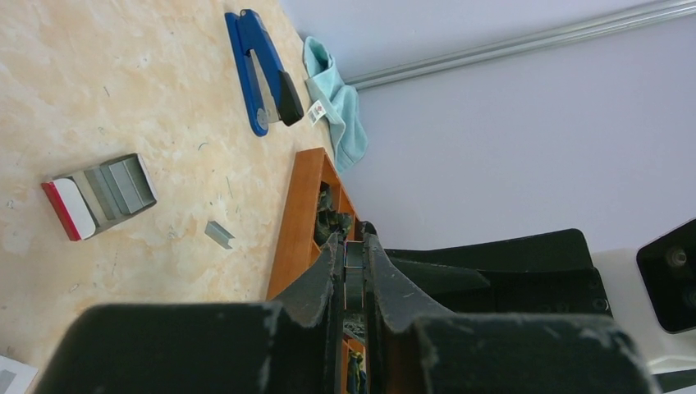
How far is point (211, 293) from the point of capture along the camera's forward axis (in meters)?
0.332

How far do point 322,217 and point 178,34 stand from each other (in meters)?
0.285

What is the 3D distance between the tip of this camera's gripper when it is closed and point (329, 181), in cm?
47.0

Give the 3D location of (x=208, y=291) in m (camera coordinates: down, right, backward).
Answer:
(0.088, -0.136, -0.329)

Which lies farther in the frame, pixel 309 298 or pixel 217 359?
pixel 309 298

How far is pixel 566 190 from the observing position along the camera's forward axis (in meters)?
0.709

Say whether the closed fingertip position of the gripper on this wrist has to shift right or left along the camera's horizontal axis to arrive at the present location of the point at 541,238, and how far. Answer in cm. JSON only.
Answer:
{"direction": "right", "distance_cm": 9.5}

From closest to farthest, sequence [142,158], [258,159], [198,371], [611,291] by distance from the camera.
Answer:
[198,371]
[611,291]
[142,158]
[258,159]

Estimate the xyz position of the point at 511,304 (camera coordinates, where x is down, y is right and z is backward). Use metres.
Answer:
(0.054, 0.080, -0.179)

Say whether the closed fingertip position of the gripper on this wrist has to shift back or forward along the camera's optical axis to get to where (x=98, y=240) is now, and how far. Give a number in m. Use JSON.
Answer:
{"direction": "forward", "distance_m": 0.085}

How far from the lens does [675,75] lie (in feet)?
2.318

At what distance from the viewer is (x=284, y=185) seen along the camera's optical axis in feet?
1.707

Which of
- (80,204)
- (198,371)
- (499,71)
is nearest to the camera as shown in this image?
(198,371)

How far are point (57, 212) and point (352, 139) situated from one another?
2.163ft

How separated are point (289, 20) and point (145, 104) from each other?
443 mm

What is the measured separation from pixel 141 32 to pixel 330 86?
47.5 centimetres

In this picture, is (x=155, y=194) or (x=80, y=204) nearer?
(x=80, y=204)

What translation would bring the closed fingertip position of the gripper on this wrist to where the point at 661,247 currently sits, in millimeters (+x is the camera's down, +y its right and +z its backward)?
(4, 141, -12)

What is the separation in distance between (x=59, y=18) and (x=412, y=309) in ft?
0.968

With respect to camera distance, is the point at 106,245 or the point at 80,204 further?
the point at 106,245

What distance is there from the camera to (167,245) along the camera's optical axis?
290mm

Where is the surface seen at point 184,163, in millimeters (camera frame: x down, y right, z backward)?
(-31, -156, -325)

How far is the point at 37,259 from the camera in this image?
19.8 centimetres

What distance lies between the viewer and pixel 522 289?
0.178 m

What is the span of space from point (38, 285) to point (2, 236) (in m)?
0.032

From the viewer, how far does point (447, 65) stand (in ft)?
2.747

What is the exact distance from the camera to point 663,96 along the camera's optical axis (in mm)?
702
